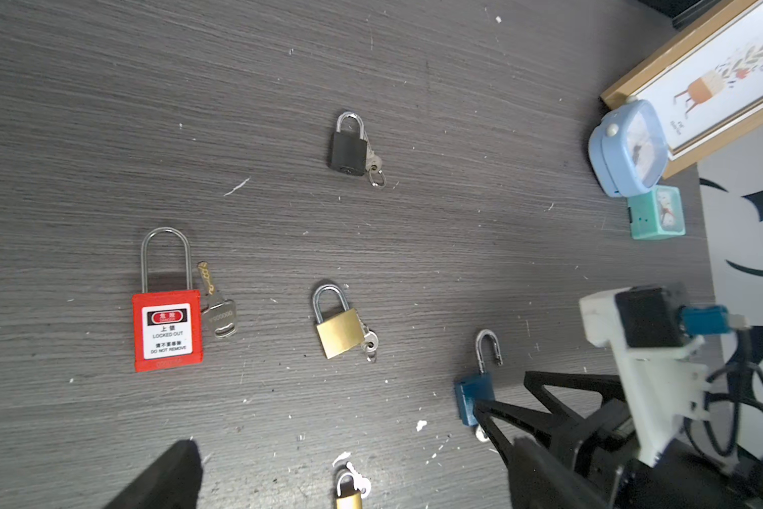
To place the blue clock near x=624, y=150 at the horizontal centre of the image, should we move it left or right?
left

Tell me whether the black padlock near x=349, y=148 needs to go down or up in the image to reach the large brass padlock near x=339, y=332.
down

Does the teal clock near x=657, y=214 exceed the width that fits between gripper fingers opened to 1.4 in? (yes/no)
yes

